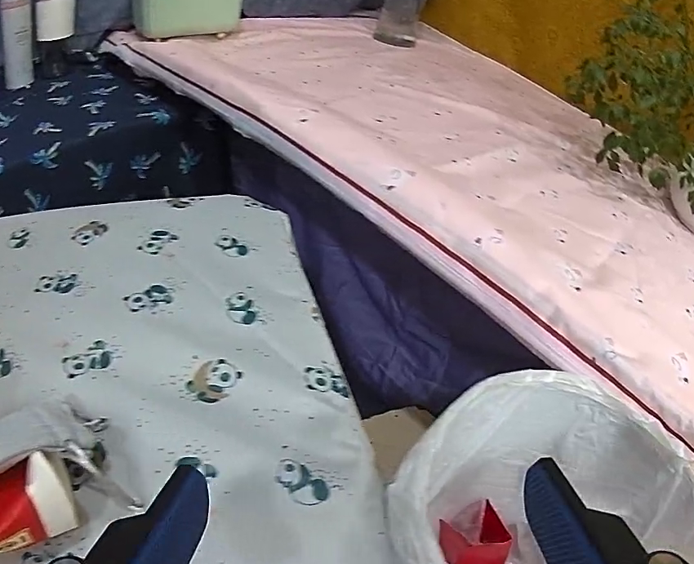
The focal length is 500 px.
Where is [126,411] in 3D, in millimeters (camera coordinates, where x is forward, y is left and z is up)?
(279, 135, -77)

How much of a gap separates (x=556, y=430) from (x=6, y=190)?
0.69 metres

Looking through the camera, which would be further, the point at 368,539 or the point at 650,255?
the point at 650,255

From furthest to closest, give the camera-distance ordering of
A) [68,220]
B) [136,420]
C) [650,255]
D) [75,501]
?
[650,255]
[68,220]
[136,420]
[75,501]

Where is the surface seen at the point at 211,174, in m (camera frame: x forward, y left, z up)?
(0.816, 0.227, 0.184)

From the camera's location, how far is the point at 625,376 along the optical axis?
33.6cm

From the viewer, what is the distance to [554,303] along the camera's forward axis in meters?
0.38

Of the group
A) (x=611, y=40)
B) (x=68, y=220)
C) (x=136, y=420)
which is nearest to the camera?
(x=136, y=420)

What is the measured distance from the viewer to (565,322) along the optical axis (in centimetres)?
36.7

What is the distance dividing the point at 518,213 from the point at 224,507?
0.39 m

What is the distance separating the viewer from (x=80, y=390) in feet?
0.93

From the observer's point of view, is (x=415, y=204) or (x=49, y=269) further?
(x=415, y=204)

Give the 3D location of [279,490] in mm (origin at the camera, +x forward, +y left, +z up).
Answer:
(257, 38, -113)

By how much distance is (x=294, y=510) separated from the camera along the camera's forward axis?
0.818ft

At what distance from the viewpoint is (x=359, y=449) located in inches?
11.52

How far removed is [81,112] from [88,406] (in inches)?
23.13

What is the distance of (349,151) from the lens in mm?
499

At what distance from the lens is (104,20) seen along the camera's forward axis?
80.8 cm

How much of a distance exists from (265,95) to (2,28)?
1.913ft

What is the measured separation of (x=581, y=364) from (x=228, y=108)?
49.4 centimetres

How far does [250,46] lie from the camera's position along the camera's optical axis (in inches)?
31.89

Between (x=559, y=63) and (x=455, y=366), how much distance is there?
69.3 cm

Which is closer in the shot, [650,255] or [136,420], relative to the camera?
[136,420]
